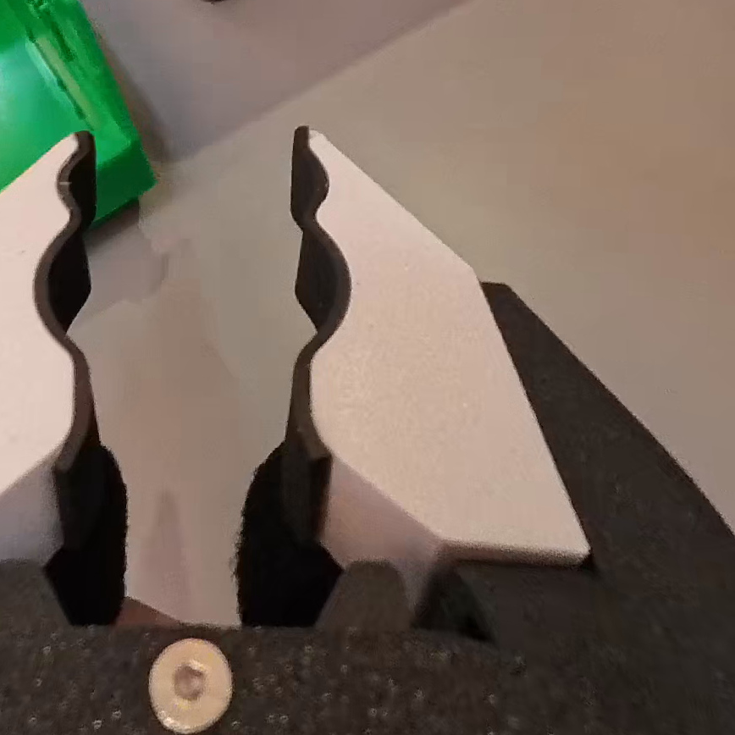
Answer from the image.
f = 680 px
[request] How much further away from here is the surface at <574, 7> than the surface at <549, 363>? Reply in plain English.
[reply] By about 7.4 inches.
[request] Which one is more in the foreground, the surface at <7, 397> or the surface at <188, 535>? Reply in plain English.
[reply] the surface at <7, 397>
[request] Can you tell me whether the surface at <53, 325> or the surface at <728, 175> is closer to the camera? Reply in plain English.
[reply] That would be the surface at <53, 325>.
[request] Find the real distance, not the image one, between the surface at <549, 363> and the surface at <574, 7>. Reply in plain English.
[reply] Roughly 9.7 inches in a straight line.
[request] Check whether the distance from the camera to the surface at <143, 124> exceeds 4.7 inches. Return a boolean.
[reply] true
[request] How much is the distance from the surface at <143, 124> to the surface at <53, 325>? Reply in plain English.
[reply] Straight line: 8.7 inches.
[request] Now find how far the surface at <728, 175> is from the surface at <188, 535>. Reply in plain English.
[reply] That's roughly 8.2 inches.
